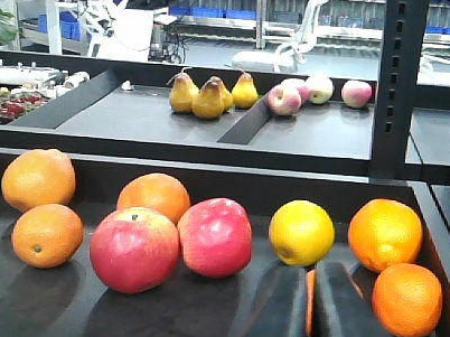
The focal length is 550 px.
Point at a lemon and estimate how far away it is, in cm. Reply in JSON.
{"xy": [302, 232], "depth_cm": 67.8}
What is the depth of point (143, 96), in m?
1.522
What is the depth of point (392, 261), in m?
0.674
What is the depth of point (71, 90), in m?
1.345
